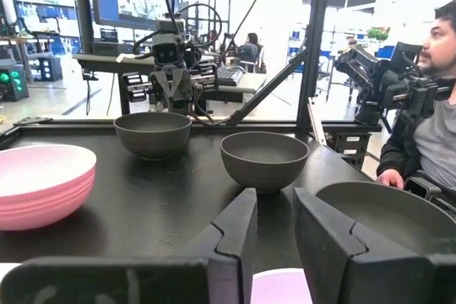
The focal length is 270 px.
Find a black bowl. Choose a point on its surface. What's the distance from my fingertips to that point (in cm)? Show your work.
Where the fingertips would meet: pixel (275, 202), depth ≈ 11.0 cm
Black bowl: pixel (268, 165), depth ≈ 38.9 cm
Forward = object depth − fingertip depth = 38.9 − 11.0 = 27.9 cm
Right of the fingertips ≈ 1.5 cm
Down from the fingertips ≈ -0.5 cm
Distance = √(forward² + right² + down²) = √(27.9² + 1.5² + (-0.5)²) = 27.9 cm
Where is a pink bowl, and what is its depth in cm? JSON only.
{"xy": [27, 172], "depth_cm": 39.2}
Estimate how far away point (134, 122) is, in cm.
60.1
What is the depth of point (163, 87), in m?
0.500
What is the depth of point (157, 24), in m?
0.558
